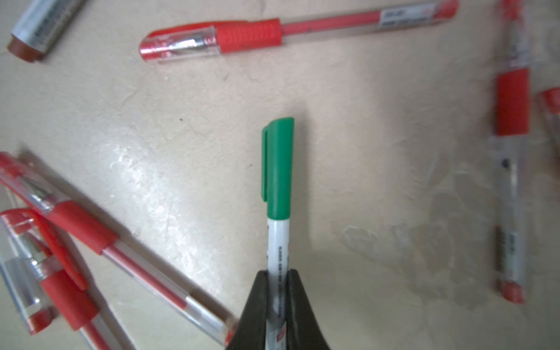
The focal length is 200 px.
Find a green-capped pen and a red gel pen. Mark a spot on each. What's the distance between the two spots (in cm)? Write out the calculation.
Green-capped pen: at (277, 220), depth ≈ 8.5 cm
Red gel pen: at (208, 38), depth ≈ 9.4 cm
Gap across the image ≈ 8.6 cm
Depth gap = 9.4 - 8.5 = 0.9 cm
Distance = √(gap across the image² + depth gap²) = √(8.6² + 0.9²) = 8.6 cm
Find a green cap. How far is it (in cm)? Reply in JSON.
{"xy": [275, 190], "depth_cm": 8.4}
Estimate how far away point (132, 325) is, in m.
0.111
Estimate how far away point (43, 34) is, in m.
0.095
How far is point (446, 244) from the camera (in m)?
0.111
